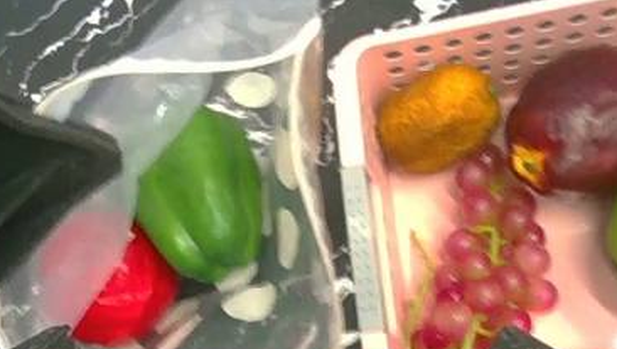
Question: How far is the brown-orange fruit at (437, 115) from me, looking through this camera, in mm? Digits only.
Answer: 368

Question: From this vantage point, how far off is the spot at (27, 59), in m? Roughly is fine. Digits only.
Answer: 0.51

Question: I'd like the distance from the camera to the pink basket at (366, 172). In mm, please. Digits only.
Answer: 347

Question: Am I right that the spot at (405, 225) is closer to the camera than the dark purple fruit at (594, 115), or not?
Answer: no

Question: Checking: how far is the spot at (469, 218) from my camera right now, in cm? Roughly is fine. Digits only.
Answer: 38

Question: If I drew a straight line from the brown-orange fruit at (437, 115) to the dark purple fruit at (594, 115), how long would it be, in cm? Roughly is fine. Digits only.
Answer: 7

